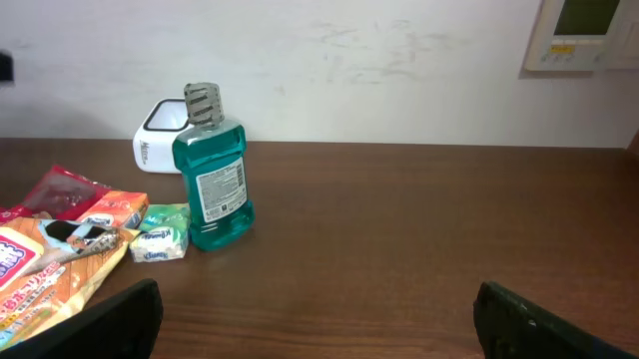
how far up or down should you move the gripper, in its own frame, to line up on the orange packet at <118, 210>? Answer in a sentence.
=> The up/down move of the end effector in its own frame that lines it up with the orange packet at <118, 210> is 120 mm down.
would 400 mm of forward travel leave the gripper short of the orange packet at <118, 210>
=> no
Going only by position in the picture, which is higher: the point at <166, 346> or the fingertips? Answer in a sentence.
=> The fingertips are higher in the picture.
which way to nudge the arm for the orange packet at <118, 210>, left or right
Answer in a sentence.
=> The lateral correction needed for the orange packet at <118, 210> is to the left.
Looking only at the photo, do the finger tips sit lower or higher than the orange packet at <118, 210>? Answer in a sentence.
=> In the photo, the finger tips appear lower than the orange packet at <118, 210>.
